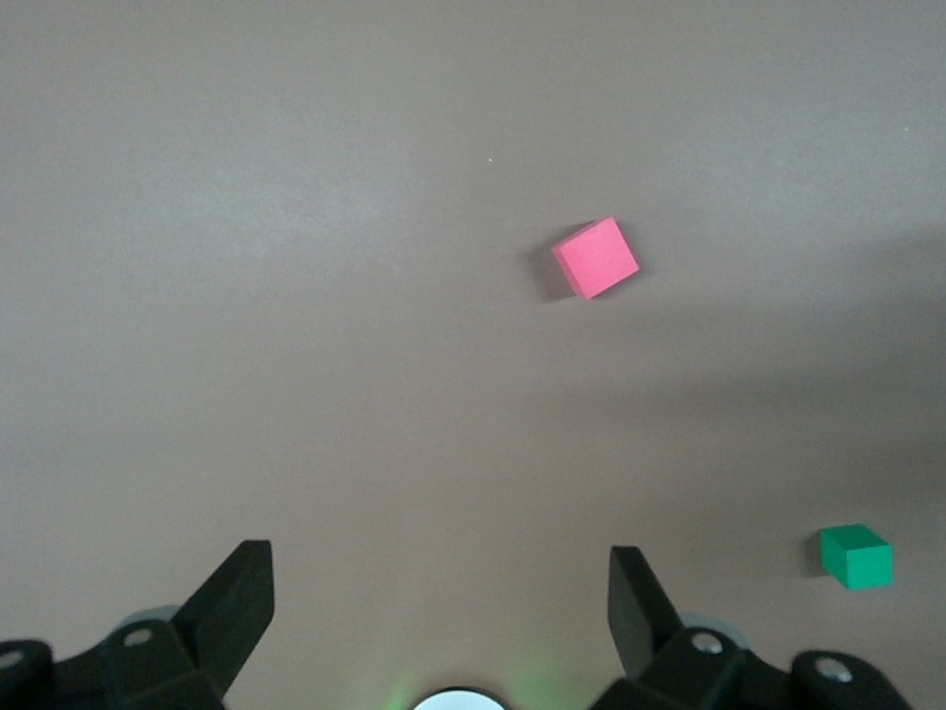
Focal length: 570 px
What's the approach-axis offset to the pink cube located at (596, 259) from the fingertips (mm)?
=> The pink cube located at (596, 259) lies ahead of the gripper tips, along the gripper axis, by 410 mm.
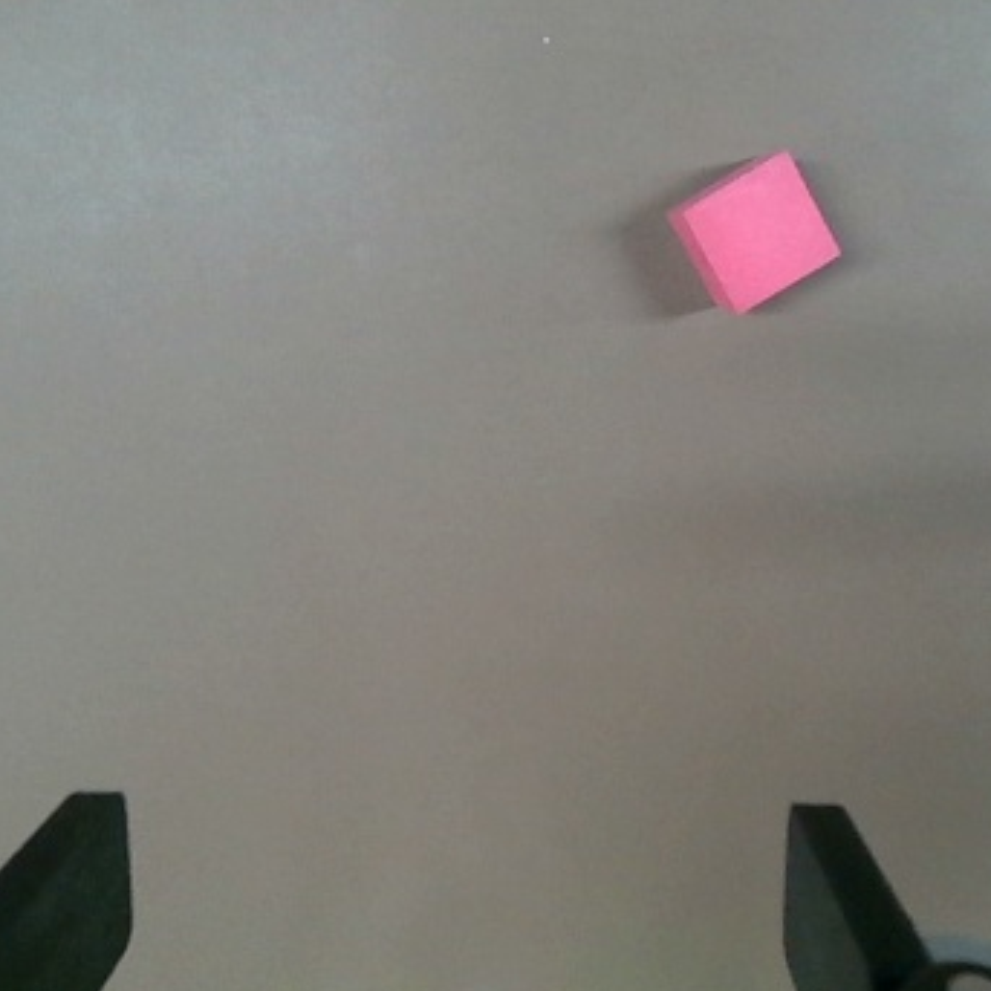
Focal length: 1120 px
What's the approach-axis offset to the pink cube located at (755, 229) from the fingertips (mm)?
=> The pink cube located at (755, 229) lies ahead of the gripper tips, along the gripper axis, by 404 mm.
